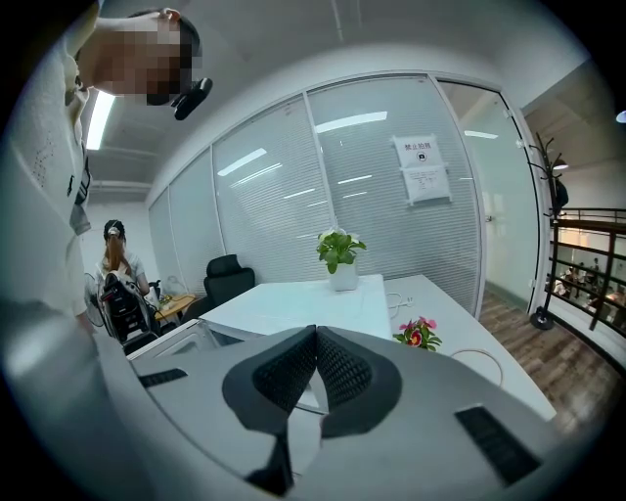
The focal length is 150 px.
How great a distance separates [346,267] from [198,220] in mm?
1933

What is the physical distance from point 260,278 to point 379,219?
3.729 feet

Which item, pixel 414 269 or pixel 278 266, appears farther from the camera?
pixel 278 266

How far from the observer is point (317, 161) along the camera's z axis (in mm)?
1036

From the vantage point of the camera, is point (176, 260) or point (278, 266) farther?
point (176, 260)

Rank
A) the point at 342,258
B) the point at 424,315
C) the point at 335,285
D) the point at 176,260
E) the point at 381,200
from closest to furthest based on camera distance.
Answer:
the point at 342,258 < the point at 335,285 < the point at 424,315 < the point at 381,200 < the point at 176,260

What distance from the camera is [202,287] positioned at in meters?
1.650

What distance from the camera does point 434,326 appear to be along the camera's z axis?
0.308 m

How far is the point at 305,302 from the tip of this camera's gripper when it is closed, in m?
0.234

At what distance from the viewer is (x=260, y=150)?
114.6cm

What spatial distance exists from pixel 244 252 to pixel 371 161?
4.409 ft

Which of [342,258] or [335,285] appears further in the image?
[335,285]

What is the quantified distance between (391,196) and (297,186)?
2.323 feet

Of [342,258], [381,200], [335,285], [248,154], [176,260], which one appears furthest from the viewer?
[176,260]

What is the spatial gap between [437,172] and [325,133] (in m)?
0.895

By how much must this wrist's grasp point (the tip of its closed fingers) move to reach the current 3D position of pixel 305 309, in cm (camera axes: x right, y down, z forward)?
(-1.1, 7.2, 19.1)

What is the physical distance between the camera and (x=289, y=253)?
3.989ft

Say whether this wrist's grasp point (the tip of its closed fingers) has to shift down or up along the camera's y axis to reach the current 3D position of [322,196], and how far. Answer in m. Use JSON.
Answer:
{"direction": "up", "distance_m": 0.462}

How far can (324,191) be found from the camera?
105.8cm

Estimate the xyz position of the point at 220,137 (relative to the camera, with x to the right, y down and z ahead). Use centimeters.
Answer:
(-104.2, -126.1, 123.7)

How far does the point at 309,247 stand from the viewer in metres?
1.157

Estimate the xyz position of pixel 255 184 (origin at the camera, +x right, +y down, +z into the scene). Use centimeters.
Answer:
(-52.3, -59.4, 120.7)

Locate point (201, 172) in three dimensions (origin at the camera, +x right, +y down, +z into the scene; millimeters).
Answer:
(-1333, -927, 1382)

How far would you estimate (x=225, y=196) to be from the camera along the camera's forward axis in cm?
132.2

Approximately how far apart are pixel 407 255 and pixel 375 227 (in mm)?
316

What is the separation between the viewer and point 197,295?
5.675 ft

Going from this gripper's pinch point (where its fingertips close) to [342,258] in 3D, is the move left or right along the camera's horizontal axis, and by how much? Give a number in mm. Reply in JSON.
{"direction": "right", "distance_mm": 66}
